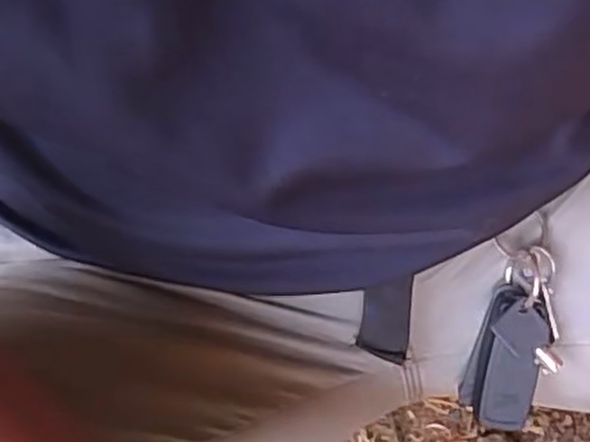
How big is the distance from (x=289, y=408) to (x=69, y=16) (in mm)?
229

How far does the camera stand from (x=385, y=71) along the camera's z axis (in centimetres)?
22.6

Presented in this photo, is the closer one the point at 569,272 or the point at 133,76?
the point at 133,76

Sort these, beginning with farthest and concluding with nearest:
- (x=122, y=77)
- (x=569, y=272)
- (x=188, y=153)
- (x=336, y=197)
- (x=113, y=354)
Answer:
(x=569, y=272), (x=113, y=354), (x=336, y=197), (x=188, y=153), (x=122, y=77)

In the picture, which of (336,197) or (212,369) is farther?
(212,369)

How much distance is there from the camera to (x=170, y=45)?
205 millimetres

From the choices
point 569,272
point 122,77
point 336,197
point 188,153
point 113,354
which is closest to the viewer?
point 122,77

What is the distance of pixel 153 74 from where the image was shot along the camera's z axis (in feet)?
0.683

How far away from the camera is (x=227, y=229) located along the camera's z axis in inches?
11.38

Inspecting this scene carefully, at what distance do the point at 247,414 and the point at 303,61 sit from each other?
0.624 feet

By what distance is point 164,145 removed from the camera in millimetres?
223

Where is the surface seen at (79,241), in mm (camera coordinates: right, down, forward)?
(-98, 9, 342)

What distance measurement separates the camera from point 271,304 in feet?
1.207

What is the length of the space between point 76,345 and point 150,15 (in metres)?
0.165

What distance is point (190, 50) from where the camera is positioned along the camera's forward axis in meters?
0.208

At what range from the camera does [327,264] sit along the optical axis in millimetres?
322

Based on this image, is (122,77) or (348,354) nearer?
(122,77)

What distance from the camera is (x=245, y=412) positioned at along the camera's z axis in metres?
0.348

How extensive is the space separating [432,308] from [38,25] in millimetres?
238

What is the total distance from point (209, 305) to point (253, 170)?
0.134 metres

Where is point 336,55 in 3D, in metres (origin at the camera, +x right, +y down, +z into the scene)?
(0.013, -0.051, 0.220)

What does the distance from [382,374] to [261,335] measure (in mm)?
68

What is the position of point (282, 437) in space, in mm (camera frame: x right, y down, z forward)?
(-6, 106, 364)
